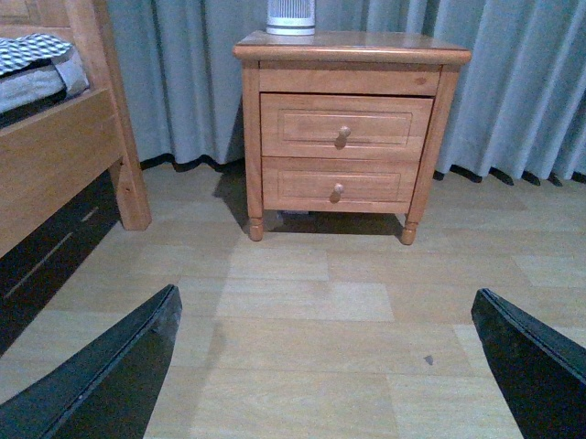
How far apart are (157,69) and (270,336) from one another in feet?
2.924

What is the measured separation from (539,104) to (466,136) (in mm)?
224

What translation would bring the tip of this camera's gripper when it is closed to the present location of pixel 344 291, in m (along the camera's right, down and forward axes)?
(0.111, 0.132, 0.739)

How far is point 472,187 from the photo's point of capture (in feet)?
4.289

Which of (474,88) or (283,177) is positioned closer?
(283,177)

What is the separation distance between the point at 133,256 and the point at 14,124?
43.0 centimetres

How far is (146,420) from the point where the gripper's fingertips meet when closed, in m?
0.052

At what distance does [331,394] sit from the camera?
2.025 ft

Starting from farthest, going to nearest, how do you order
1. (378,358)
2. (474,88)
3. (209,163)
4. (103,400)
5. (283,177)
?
(209,163)
(474,88)
(283,177)
(378,358)
(103,400)

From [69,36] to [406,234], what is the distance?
0.905m

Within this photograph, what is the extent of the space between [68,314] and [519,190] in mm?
1416

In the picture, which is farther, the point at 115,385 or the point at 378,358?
the point at 378,358

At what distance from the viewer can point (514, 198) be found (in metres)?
1.242

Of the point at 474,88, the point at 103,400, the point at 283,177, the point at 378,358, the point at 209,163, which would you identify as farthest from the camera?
the point at 209,163

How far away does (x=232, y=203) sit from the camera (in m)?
1.177

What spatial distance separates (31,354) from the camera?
2.148 feet

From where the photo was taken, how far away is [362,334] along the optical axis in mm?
732

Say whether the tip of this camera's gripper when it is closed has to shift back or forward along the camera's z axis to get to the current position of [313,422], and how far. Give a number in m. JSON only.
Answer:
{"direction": "forward", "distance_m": 0.474}

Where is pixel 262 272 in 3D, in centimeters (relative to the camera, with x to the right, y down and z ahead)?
(-7.4, 11.5, 89.3)

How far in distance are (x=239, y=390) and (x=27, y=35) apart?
0.825 m

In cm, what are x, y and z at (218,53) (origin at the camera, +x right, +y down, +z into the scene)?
(-21.8, -50.3, 106.6)

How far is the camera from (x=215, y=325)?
0.744 metres

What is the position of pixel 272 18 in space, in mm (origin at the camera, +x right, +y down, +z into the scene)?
(-47, -480, 844)

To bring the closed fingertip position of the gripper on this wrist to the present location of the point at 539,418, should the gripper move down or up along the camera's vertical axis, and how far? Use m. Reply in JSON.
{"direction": "down", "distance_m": 0.020}

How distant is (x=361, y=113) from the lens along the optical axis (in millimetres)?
807

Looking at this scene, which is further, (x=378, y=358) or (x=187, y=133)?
(x=187, y=133)

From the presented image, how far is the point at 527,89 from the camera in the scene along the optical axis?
1.150 metres
